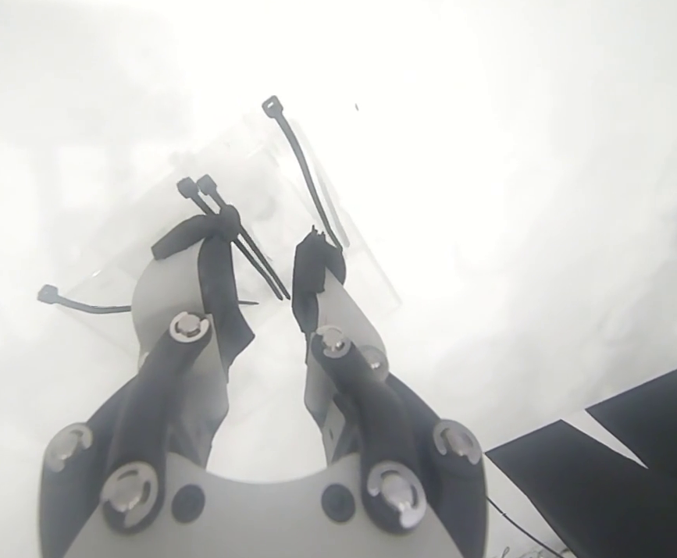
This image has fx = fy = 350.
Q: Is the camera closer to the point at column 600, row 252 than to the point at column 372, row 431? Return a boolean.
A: False
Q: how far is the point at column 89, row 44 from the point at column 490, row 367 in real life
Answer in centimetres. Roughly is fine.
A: 32
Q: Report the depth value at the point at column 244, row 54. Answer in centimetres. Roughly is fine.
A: 12
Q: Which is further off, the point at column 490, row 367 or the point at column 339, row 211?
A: point at column 490, row 367
